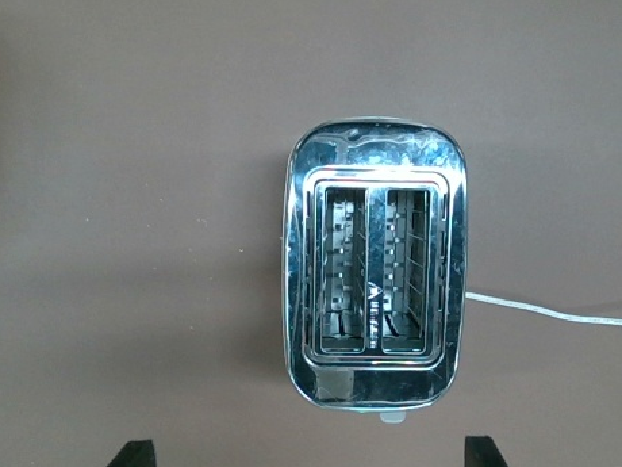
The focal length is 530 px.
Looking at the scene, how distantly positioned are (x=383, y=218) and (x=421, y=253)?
5.8 cm

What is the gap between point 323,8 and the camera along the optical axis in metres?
0.602

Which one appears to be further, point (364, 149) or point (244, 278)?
point (244, 278)

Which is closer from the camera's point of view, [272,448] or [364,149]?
[364,149]

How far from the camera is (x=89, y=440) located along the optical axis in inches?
25.33

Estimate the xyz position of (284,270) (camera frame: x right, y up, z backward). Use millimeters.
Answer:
(-22, -31, -444)

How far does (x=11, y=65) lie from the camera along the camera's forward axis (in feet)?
2.030

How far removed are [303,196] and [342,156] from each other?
4.6 cm

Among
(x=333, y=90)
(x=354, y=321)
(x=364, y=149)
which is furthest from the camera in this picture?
(x=333, y=90)

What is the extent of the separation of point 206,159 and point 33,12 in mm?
249

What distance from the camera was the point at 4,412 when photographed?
0.644 metres

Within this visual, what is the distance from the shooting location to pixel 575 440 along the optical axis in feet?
2.039

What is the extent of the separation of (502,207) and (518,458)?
0.314 m

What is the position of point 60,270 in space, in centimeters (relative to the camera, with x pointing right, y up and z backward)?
(-29.4, -4.3, -63.1)

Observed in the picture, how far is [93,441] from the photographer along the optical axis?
2.110 feet

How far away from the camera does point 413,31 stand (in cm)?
60.0

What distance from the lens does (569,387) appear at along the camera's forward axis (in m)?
0.617

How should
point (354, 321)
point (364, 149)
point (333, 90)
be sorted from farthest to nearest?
point (333, 90) → point (354, 321) → point (364, 149)

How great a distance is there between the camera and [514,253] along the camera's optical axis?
0.610m

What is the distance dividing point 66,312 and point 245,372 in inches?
8.77

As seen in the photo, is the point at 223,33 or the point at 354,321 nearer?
the point at 354,321

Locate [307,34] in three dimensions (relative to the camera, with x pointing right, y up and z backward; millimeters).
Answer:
(-3, 225, -605)

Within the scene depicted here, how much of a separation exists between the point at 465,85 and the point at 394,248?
224mm
